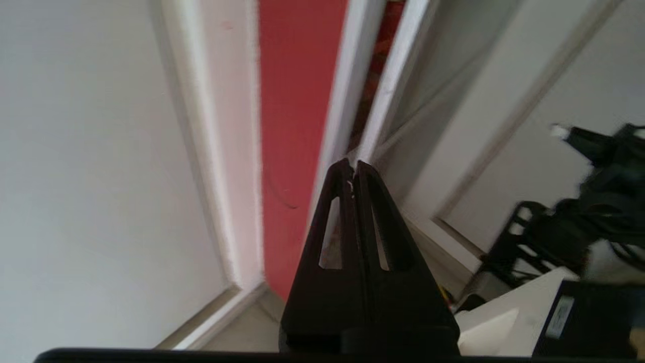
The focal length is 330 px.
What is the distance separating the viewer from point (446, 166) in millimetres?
1265

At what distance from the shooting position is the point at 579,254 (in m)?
0.549

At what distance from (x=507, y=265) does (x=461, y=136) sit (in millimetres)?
664

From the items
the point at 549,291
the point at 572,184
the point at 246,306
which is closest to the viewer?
the point at 549,291

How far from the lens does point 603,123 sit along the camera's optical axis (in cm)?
83.8

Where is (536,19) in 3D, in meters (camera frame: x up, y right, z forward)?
(0.411, 0.522, 0.801)

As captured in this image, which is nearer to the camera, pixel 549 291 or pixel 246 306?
pixel 549 291

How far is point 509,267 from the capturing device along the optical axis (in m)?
0.567

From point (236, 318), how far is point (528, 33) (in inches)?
55.30

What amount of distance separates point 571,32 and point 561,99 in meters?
0.173

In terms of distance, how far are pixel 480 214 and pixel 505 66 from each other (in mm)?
599

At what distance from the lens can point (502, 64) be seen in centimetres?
91.8

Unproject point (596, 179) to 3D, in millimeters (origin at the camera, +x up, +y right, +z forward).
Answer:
(9, 383, 457)

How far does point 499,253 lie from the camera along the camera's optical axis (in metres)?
0.586

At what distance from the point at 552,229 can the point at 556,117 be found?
0.511 metres

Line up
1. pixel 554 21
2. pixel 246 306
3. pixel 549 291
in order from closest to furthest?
1. pixel 549 291
2. pixel 554 21
3. pixel 246 306

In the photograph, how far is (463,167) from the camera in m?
1.205

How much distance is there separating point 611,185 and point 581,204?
56mm

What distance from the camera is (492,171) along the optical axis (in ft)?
3.761

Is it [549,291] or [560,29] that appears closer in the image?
[549,291]

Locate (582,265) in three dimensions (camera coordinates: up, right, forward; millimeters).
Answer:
(-137, 440, 554)

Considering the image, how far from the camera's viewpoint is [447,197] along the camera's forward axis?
53.45 inches

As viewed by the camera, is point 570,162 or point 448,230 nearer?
point 570,162
